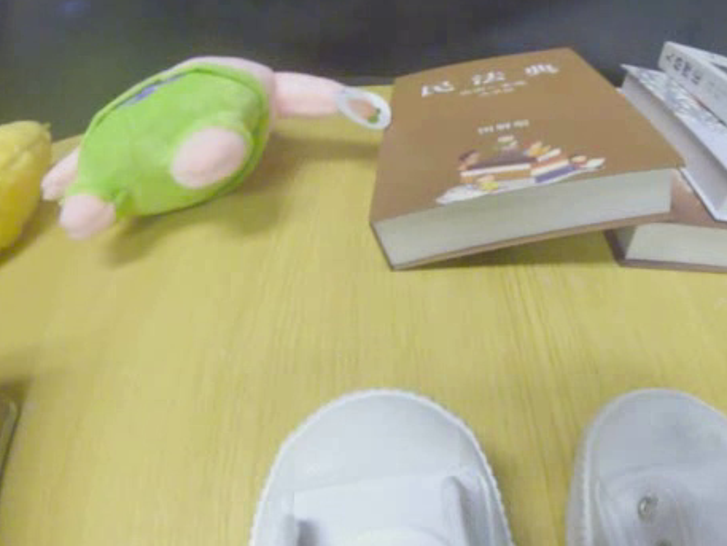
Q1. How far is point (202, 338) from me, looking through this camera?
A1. 280 millimeters.

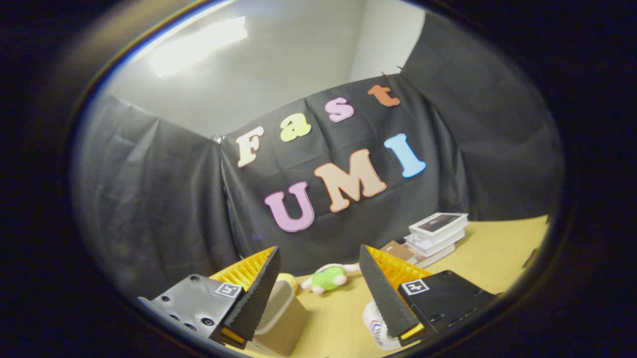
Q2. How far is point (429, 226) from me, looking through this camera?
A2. 547 millimeters.

